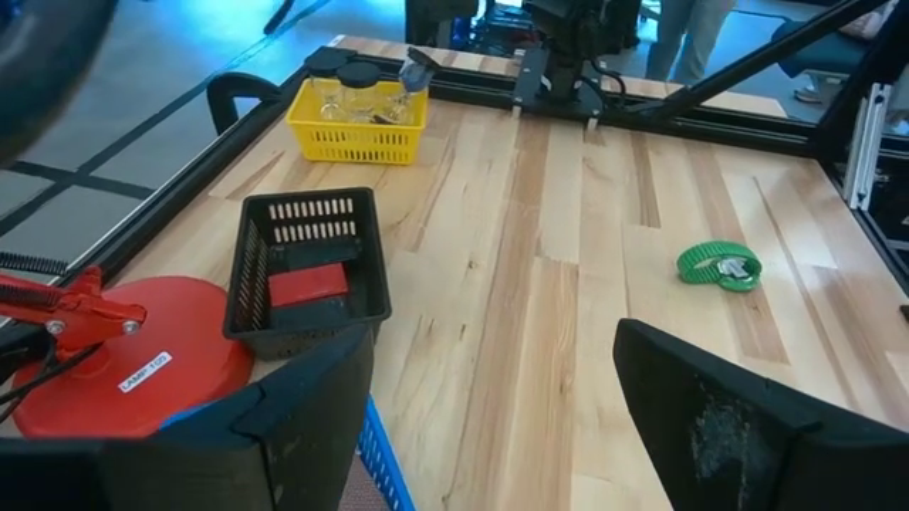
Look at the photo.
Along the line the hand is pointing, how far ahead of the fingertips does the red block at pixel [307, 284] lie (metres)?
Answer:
Around 0.256 m to go.
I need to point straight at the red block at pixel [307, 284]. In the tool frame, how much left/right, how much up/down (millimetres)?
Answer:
It's 136 mm left and 95 mm down.
